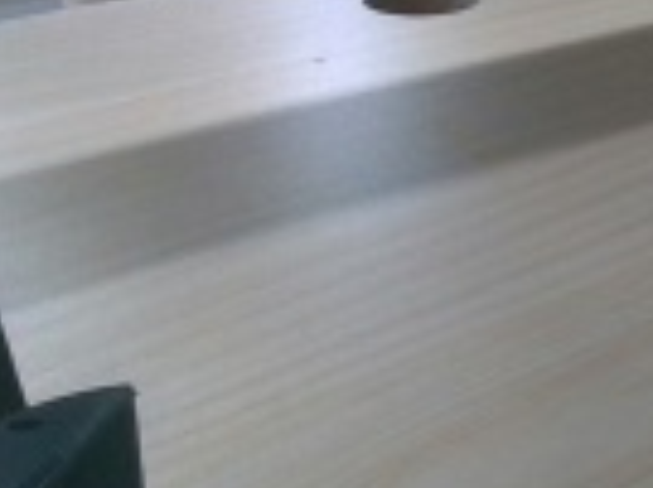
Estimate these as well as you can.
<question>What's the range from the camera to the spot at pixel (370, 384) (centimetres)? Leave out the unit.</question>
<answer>27.5</answer>
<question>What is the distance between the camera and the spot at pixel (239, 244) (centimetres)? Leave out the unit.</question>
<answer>34.8</answer>
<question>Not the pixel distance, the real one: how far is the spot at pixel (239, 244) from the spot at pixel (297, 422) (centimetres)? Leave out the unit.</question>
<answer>9.8</answer>
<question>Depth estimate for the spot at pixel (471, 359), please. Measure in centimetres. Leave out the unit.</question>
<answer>28.2</answer>
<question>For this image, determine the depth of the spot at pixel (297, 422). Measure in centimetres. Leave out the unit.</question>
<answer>26.4</answer>
